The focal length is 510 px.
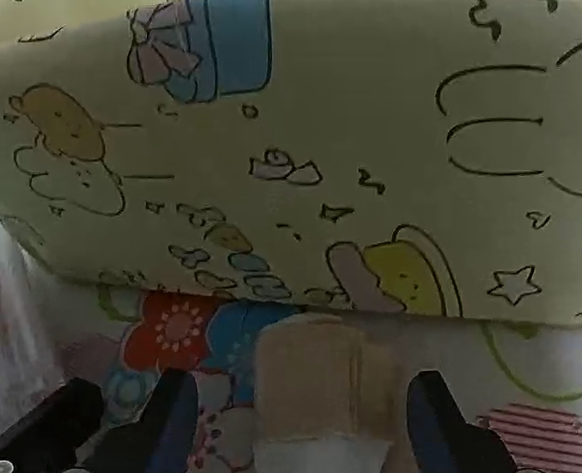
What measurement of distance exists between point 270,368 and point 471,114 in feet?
0.276

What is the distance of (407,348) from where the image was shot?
139mm

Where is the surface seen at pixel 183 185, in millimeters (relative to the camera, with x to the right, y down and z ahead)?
(-24, -12, 114)

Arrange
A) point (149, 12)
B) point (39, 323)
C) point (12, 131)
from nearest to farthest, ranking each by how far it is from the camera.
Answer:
point (149, 12) < point (12, 131) < point (39, 323)

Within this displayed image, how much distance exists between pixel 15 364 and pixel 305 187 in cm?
11.0

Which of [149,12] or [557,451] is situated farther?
[557,451]

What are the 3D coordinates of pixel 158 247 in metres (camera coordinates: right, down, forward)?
(-0.037, 0.003, 0.138)

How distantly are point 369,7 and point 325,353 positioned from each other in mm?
88

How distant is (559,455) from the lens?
111mm

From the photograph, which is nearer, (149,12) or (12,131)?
(149,12)

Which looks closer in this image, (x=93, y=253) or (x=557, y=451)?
(x=557, y=451)

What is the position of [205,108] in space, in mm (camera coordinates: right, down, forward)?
(-16, -25, 95)

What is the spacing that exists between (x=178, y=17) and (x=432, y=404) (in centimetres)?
8.7

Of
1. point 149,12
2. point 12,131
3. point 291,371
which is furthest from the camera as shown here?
point 291,371

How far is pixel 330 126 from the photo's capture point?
93mm

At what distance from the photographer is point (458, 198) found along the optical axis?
0.100 m

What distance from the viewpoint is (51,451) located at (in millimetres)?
114

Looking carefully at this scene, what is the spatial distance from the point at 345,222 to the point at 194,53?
0.165 ft

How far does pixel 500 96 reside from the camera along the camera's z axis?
0.078 meters

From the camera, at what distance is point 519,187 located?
0.308ft

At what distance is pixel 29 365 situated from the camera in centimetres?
14.4

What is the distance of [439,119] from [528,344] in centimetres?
8.0

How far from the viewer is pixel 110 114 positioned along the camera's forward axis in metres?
0.098
